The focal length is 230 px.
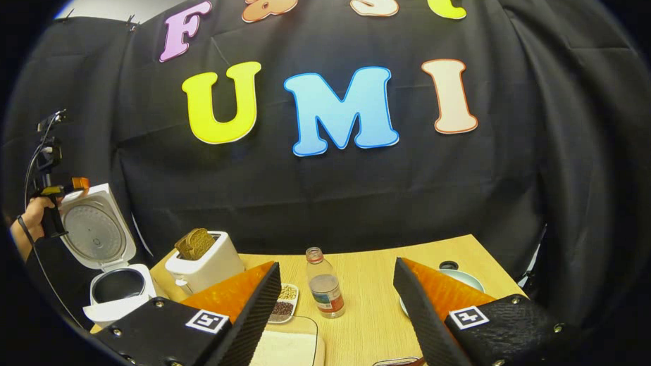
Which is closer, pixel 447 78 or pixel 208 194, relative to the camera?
pixel 447 78

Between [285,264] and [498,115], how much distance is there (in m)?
0.937

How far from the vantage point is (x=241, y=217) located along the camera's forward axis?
799mm

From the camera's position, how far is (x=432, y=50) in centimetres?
60.2

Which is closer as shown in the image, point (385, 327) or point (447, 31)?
point (385, 327)

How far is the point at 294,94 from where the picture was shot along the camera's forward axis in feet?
2.247

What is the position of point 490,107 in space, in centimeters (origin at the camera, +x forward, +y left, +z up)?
(61.2, -58.7, 29.6)

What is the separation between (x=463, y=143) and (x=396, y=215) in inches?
14.47

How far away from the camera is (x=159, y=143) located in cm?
71.9

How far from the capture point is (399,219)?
74.9 cm

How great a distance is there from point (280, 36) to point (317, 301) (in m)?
0.898

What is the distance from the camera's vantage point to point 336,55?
2.116ft

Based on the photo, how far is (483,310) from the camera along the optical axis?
0.062 meters

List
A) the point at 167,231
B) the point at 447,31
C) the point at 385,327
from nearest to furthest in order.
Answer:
1. the point at 385,327
2. the point at 447,31
3. the point at 167,231

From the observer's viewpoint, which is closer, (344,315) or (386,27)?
(344,315)

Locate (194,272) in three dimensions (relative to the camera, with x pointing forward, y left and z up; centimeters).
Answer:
(41.6, 29.7, -23.5)

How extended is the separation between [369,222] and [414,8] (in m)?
0.937

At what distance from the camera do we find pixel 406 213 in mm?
741

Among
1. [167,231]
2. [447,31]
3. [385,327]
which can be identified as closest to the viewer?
[385,327]

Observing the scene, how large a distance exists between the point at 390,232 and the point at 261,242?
0.477 meters

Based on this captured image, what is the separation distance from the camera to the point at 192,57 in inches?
25.57

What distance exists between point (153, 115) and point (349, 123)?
783 mm

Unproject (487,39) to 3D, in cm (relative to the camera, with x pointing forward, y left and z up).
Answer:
(54.0, -62.8, 62.2)
